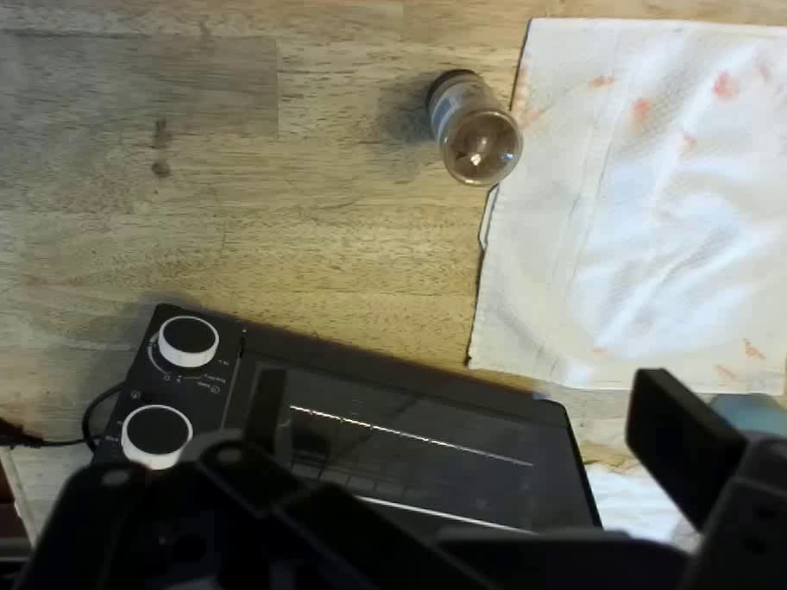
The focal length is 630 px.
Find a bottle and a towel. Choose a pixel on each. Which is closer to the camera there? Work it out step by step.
Bottle: pixel (474, 128), depth ≈ 35.3 cm
Towel: pixel (670, 208), depth ≈ 47.9 cm
Comparison: 35.3 < 47.9
Answer: bottle
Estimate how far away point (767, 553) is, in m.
0.083
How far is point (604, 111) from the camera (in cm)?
44.0
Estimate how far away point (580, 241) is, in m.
0.495
